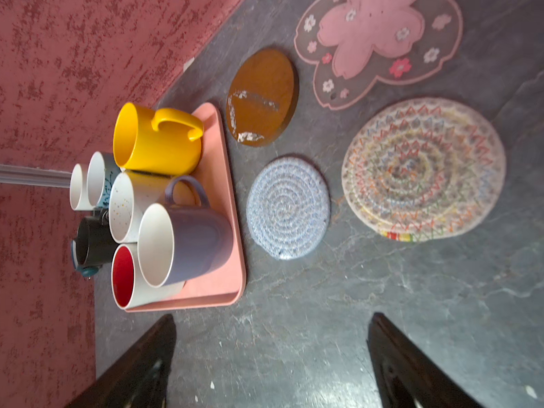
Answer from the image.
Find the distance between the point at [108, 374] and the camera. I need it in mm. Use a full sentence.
Relative to the camera, the point at [108, 374] sits at a depth of 66 mm.
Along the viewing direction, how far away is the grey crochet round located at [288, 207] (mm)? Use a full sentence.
The range from the camera to the grey crochet round located at [288, 207] is 248 mm.
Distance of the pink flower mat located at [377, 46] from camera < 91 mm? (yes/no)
no
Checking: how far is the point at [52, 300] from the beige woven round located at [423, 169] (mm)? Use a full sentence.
In the real scene, the point at [52, 300] and the beige woven round located at [423, 169] are separated by 882 mm, point to point.
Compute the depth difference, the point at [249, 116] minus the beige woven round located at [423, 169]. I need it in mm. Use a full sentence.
The additional distance from the camera to the point at [249, 116], beyond the beige woven round located at [423, 169], is 105 mm.
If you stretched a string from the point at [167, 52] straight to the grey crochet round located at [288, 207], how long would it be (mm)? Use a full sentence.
The grey crochet round located at [288, 207] lies at a distance from the point at [167, 52] of about 360 mm.
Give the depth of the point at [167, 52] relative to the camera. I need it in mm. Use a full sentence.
The camera is separated from the point at [167, 52] by 399 mm.
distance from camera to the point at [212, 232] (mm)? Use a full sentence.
The camera is separated from the point at [212, 232] by 276 mm.
